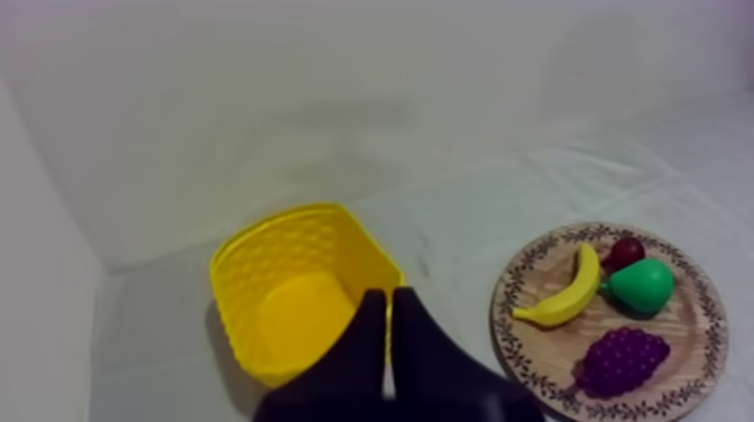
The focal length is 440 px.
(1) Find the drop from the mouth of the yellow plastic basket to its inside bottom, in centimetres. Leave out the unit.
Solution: 10.9
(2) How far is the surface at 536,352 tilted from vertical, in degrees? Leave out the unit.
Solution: 81
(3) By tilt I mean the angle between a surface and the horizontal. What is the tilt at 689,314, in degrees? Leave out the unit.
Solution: 13
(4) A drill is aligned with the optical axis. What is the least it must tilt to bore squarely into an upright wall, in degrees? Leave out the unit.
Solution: 39
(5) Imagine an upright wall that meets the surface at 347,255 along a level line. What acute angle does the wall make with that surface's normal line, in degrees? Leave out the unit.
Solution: 77
